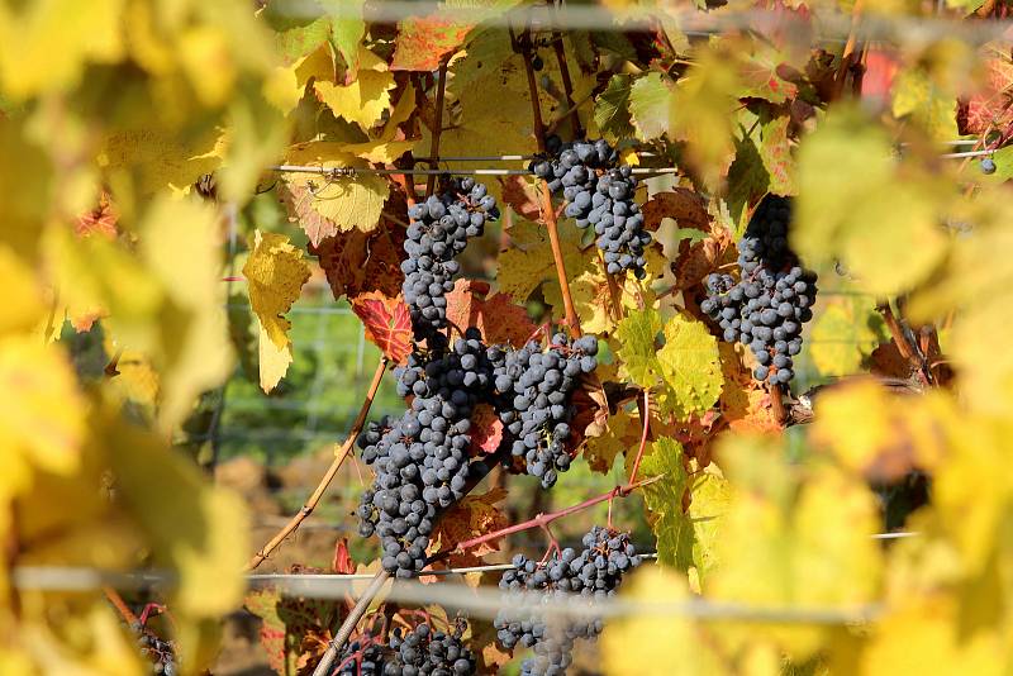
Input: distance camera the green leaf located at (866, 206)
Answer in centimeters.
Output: 68 cm
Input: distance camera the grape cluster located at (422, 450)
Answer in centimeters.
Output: 117 cm
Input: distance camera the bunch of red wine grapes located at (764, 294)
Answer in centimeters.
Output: 120 cm
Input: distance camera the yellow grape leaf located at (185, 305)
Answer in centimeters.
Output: 65 cm
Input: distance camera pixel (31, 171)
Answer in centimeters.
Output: 65 cm
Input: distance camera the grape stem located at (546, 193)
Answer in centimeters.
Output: 122 cm
